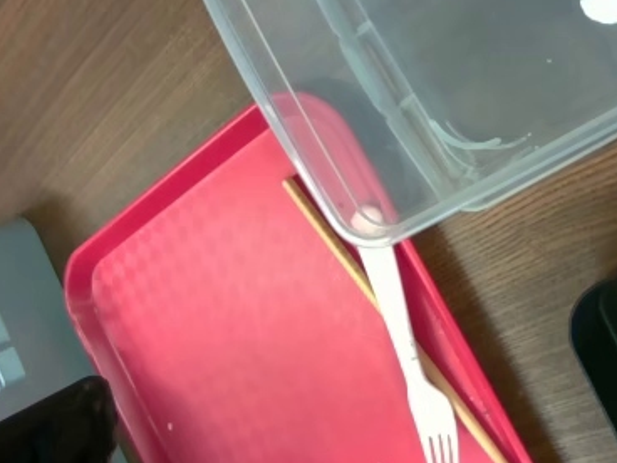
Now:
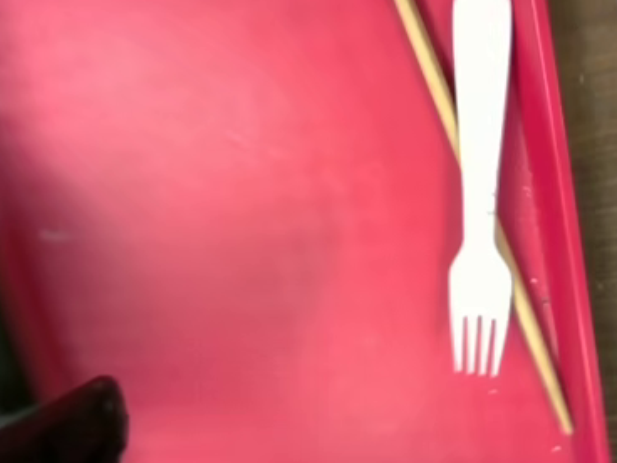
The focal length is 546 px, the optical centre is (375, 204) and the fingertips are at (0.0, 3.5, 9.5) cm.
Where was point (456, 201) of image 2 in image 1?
[394, 354]
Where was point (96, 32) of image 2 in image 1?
[165, 287]
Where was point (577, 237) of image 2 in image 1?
[475, 363]
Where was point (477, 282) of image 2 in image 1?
[427, 409]
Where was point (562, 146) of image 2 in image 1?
[441, 303]
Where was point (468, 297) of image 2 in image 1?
[426, 422]
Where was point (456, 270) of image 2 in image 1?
[412, 404]
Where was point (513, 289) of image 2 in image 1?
[454, 409]
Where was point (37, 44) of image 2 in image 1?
[136, 300]
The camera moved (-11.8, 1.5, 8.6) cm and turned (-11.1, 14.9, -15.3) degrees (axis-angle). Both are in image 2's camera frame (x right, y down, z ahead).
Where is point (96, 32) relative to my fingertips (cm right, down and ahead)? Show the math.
In image 1: (165, 287)
Lens distortion: small
Corrected for the turn = (165, 287) rotated by (11.1, -14.9, 15.3) degrees = (-22, 98)
Shift in x = -22 - 96 = -118 px
Pixels from centre = -22 - 375 = -397 px
Depth = (focal length * move right - pixels from centre * move ahead) / shift = (546 * (-11.8) - (-397) * 8.6) / (-118) = (-6442.8 - (-3414.2)) / (-118) = -3028.6 / (-118) = 25.7 cm
Right of the camera ~ -13.3 cm
Down from the camera ~ -8.2 cm
From the fingertips = (right, down, depth) - fingertips = (-13.3, -8.2, 25.7) - (0.0, 3.5, 9.5) = (-13.3, -11.7, 16.2) cm
Between the fingers? no
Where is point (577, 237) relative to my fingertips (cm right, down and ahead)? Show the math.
In image 1: (475, 363)
Lens distortion: small
Corrected for the turn = (475, 363) rotated by (11.1, -14.9, 15.3) degrees = (302, 254)
Shift in x = 302 - 577 = -275 px
Pixels from centre = 302 - 375 = -73 px
Depth = (focal length * move right - pixels from centre * move ahead) / shift = (546 * (-11.8) - (-73) * 8.6) / (-275) = (-6442.8 - (-627.8)) / (-275) = -5815 / (-275) = 21.1 cm
Right of the camera = (x - centre x) * depth / focal length = (577 - 375) * 21.1 / 546 = 7.8 cm
Down from the camera = (y - centre y) * depth / focal length = (237 - 204) * 21.1 / 546 = 1.3 cm
From the fingertips = (right, down, depth) - fingertips = (7.8, 1.3, 21.1) - (0.0, 3.5, 9.5) = (7.8, -2.2, 11.6) cm
Between the fingers? no
